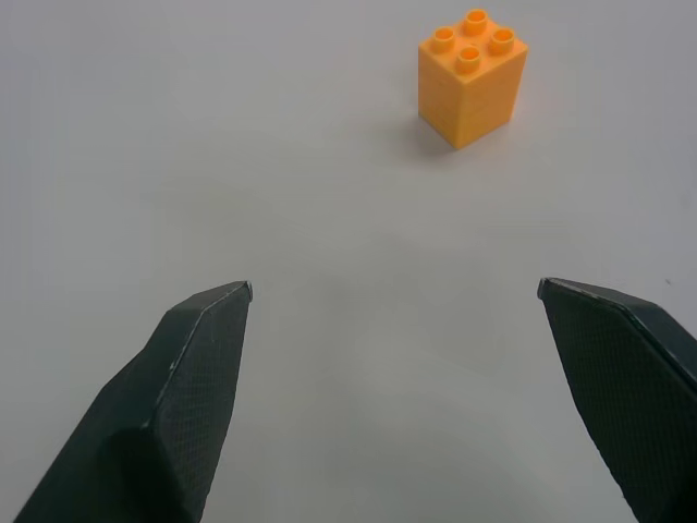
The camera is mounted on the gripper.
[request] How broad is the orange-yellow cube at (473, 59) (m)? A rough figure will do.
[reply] 0.04
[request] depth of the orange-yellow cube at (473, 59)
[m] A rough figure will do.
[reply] 0.15
